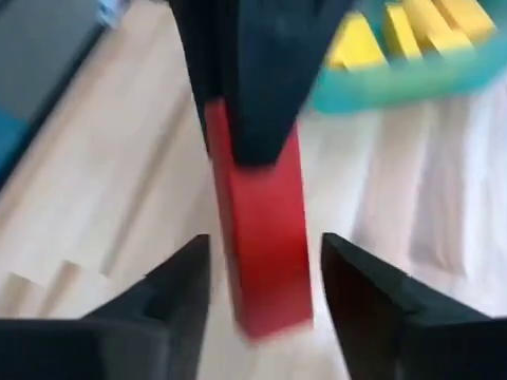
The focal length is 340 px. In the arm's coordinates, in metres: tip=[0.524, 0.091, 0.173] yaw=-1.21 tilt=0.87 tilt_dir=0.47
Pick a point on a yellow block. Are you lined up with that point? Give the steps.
Yellow block: at (399, 37)
Spot straight below the gripper: (262, 250)
Error right in the image: about 0.133 m
Error up in the image: about 0.246 m
Image right, in the arm's axes = (cos(yaw), sin(yaw)) = (cos(-1.21), sin(-1.21)) = (0.353, -0.936)
Image up, in the arm's axes = (-sin(yaw), cos(yaw)) = (0.936, 0.353)
Move = error right * image right + error up * image up = 0.133 * (0.353, -0.936) + 0.246 * (0.936, 0.353) = (0.277, -0.038) m
Goal = tip + move = (0.524, 0.091) + (0.277, -0.038) = (0.801, 0.053) m
Length of the move = sqrt(0.277^2 + (-0.038)^2) = 0.280 m
Lined up (within 0.02 m)? 0.280 >= 0.02, so no
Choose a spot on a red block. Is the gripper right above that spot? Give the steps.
Red block: at (261, 202)
Spot straight below the gripper: (262, 250)
Error right in the image: about 0.000 m
Error up in the image: about 0.006 m
Image right, in the arm's axes = (cos(yaw), sin(yaw)) = (cos(-1.21), sin(-1.21)) = (0.353, -0.936)
Image up, in the arm's axes = (-sin(yaw), cos(yaw)) = (0.936, 0.353)
Move = error right * image right + error up * image up = 0.000 * (0.353, -0.936) + 0.006 * (0.936, 0.353) = (0.006, 0.002) m
Goal = tip + move = (0.524, 0.091) + (0.006, 0.002) = (0.530, 0.093) m
Length of the move = sqrt(0.006^2 + 0.002^2) = 0.006 m
Lined up (within 0.02 m)? 0.006 < 0.02, so yes
